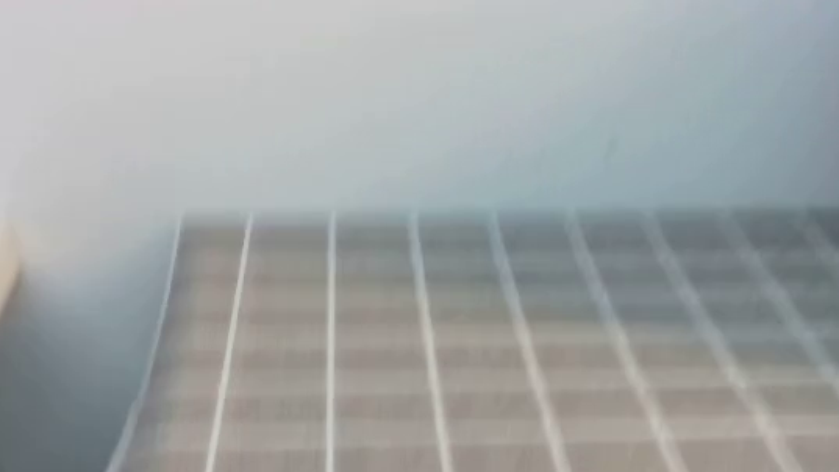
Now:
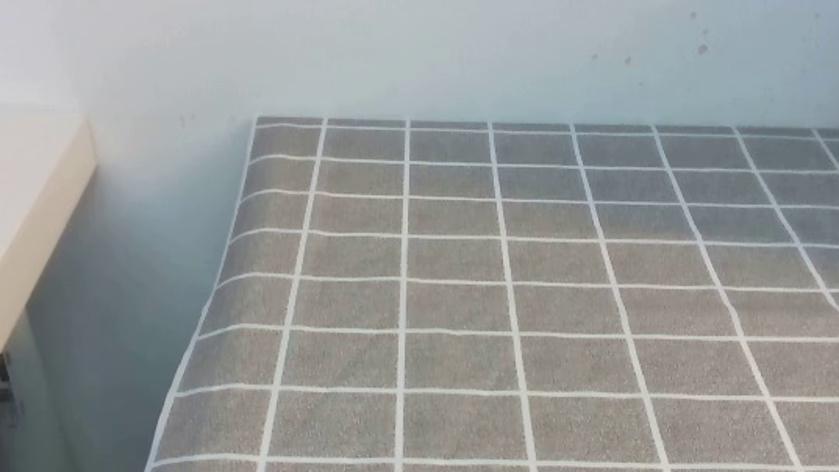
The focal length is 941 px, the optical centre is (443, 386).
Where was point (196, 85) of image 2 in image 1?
[123, 192]
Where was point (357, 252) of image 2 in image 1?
[285, 352]
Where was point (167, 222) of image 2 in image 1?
[97, 324]
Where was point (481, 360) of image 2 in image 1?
[409, 459]
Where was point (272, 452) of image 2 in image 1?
out of view
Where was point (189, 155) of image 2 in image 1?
[118, 259]
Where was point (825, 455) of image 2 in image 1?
out of view
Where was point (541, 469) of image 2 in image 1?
out of view
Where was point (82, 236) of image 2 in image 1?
[10, 342]
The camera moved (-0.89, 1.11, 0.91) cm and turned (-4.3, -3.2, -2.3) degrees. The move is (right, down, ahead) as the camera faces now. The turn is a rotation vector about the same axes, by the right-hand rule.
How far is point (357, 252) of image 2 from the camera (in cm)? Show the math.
In image 1: (285, 352)
Lens distortion: small
With the camera's turn undone = (285, 352) rotated by (4.3, 3.2, 2.3) degrees = (341, 276)
Parallax in y = 276 - 252 = 24 px
Pixels from centre = 276 - 386 = -110 px
Depth = (focal length * move down - pixels from centre * move ahead) / parallax = (941 * 1.11 - (-110) * 0.91) / 24 = (1044.51 - (-100.1)) / 24 = 1144.61 / 24 = 47.7 cm
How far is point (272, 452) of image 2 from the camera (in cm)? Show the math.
In image 1: out of view, so can't triangulate
Depth by eye ~ 36.0 cm
